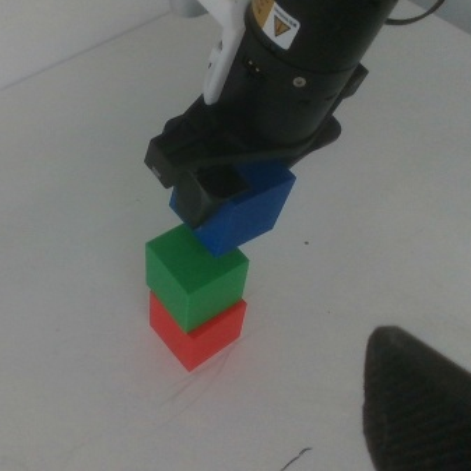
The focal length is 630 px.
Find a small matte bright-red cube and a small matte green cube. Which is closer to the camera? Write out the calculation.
Small matte bright-red cube: at (194, 345), depth ≈ 44.8 cm
Small matte green cube: at (194, 280), depth ≈ 39.9 cm
Comparison: 39.9 < 44.8
Answer: small matte green cube
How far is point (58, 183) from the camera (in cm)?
60.5
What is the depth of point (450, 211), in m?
0.566
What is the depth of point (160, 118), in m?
0.656
